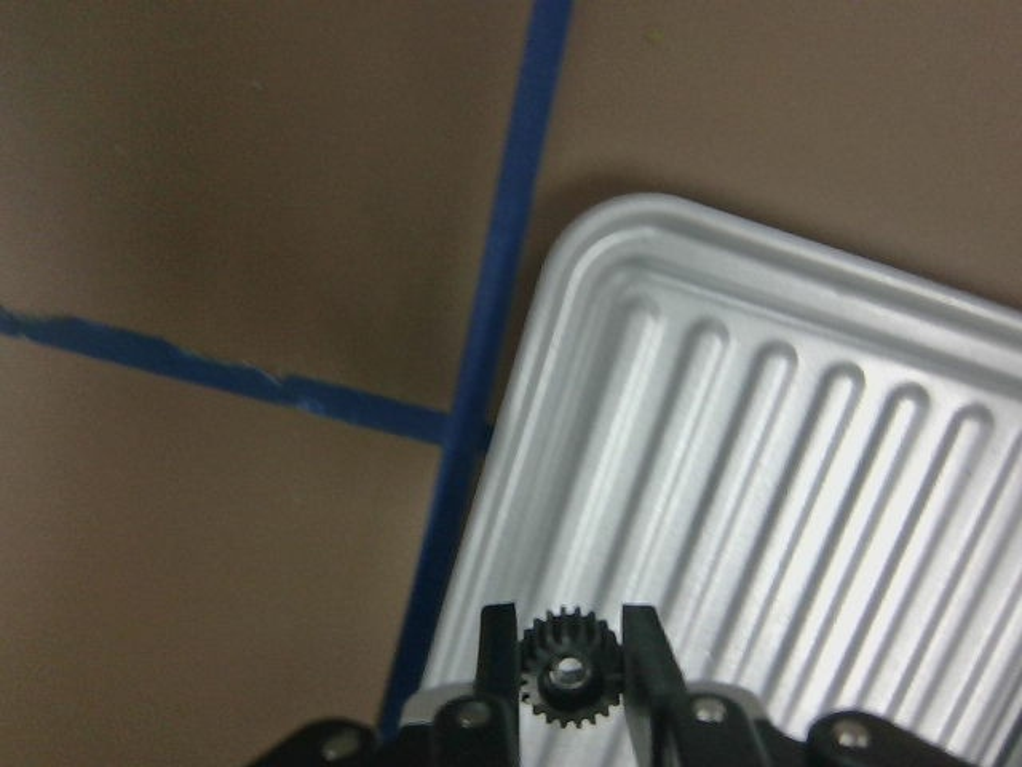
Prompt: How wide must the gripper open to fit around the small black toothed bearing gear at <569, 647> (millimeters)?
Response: 17

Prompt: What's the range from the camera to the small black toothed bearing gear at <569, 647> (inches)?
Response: 5.7

